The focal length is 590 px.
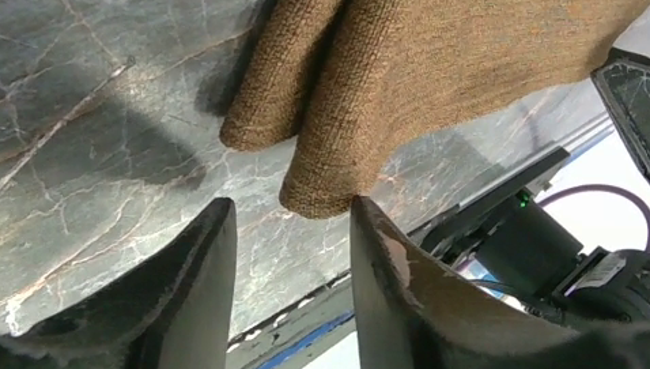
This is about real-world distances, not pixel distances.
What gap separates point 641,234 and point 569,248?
328 millimetres

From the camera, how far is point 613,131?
0.662 metres

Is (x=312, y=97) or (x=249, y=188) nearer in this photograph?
(x=312, y=97)

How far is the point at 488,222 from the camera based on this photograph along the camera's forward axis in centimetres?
43.4

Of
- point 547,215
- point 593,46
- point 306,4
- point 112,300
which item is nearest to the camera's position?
point 112,300

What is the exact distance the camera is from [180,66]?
0.361ft

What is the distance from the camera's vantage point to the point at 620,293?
38.4cm

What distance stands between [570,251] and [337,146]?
1.110 feet

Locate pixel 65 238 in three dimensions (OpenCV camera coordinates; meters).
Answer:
(-0.056, 0.012, 0.125)

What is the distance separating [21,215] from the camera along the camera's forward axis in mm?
110

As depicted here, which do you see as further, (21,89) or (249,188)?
(249,188)

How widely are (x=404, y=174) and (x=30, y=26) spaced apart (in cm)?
19.2

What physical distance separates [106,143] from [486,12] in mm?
120

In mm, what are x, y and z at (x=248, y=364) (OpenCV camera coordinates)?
(-40, 91, 308)

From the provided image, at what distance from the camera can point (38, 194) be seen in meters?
0.109

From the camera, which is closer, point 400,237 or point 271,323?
point 400,237

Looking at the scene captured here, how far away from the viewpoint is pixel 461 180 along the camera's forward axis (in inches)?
13.40

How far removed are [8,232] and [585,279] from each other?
37.9 cm

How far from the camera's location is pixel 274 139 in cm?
13.8

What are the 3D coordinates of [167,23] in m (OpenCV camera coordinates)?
(-0.028, -0.028, 0.100)

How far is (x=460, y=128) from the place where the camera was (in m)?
0.263

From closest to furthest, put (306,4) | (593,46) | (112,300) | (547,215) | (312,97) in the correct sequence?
(112,300) → (306,4) → (312,97) → (593,46) → (547,215)

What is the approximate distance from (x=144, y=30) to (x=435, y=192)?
243 millimetres
